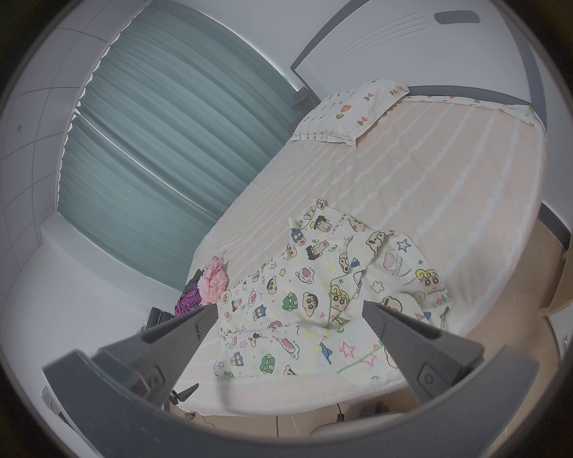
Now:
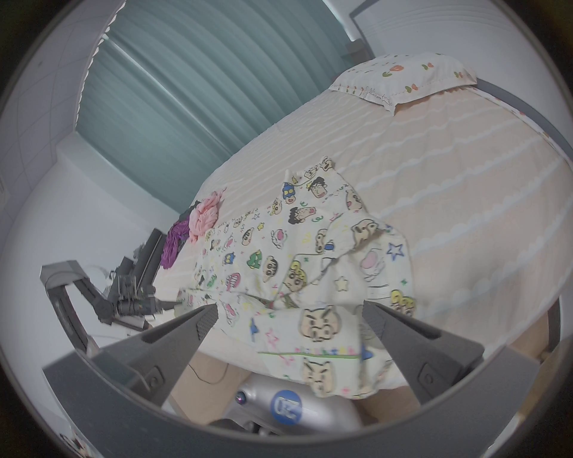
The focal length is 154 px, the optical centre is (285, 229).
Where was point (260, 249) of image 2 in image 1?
[292, 291]
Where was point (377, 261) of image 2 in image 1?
[395, 258]
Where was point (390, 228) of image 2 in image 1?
[393, 232]
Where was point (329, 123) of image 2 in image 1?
[305, 170]
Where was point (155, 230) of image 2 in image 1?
[153, 309]
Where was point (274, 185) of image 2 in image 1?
[278, 234]
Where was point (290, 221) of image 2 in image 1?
[310, 258]
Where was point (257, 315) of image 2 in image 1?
[325, 338]
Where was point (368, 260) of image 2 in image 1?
[388, 261]
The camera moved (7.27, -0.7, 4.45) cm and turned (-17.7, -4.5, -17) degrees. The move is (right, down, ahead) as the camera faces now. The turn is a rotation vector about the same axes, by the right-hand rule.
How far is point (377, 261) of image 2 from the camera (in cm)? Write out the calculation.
In image 1: (395, 258)
Lens distortion: too large to triangulate
Depth by eye ≈ 18.4 cm
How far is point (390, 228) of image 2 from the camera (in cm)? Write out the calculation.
In image 1: (393, 232)
Lens distortion: too large to triangulate
Depth by eye ≈ 18.2 cm
